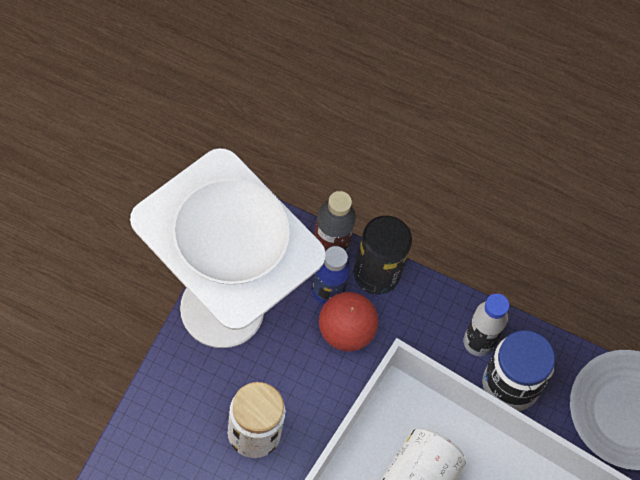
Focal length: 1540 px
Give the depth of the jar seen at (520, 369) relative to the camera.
About 1.99 metres
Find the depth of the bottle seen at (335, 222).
About 2.05 metres
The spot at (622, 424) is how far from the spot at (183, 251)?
About 0.66 metres
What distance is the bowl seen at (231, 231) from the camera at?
About 1.89 metres
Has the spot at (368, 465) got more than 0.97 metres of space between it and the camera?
Yes
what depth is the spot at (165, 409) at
About 2.04 metres
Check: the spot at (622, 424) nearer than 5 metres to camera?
Yes
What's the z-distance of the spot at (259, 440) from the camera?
About 1.95 metres
